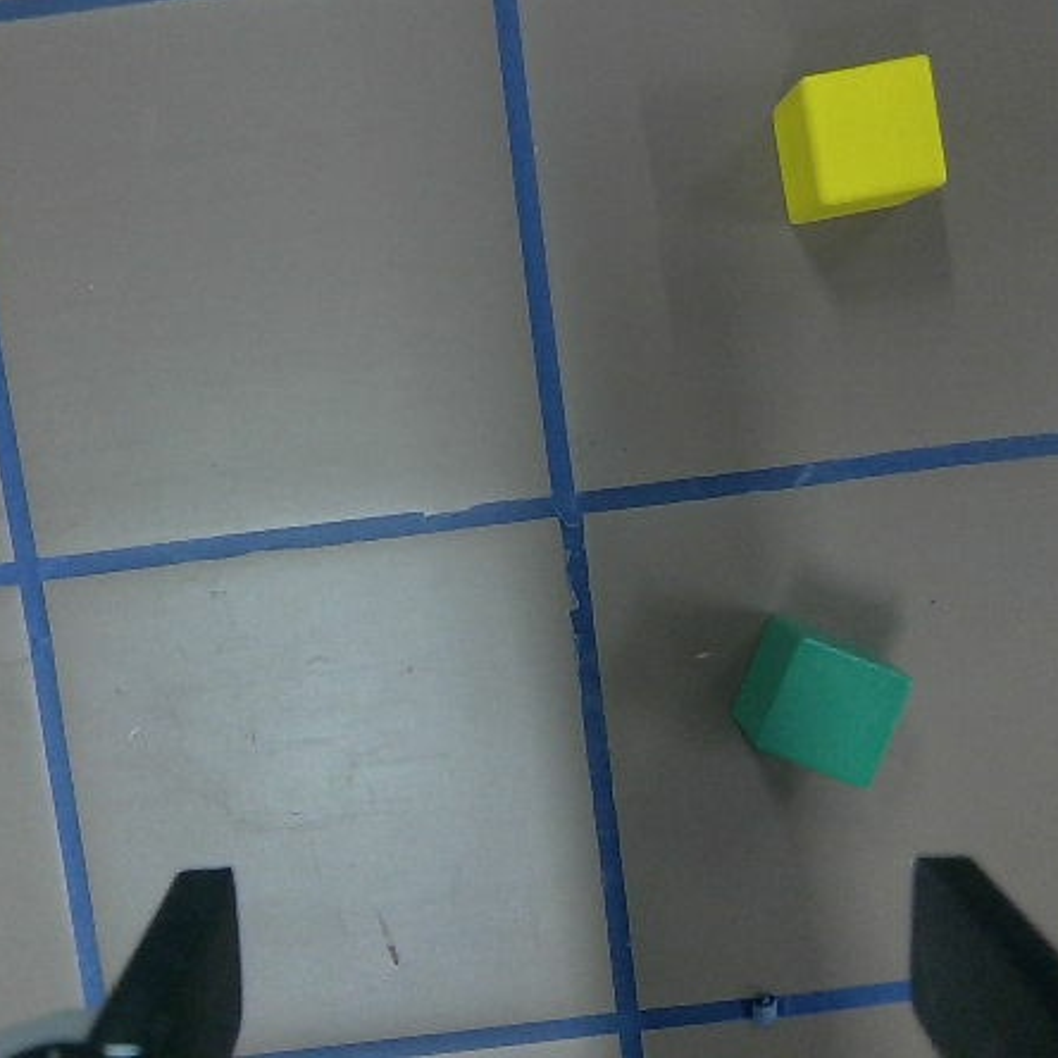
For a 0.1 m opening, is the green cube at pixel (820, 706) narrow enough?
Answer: yep
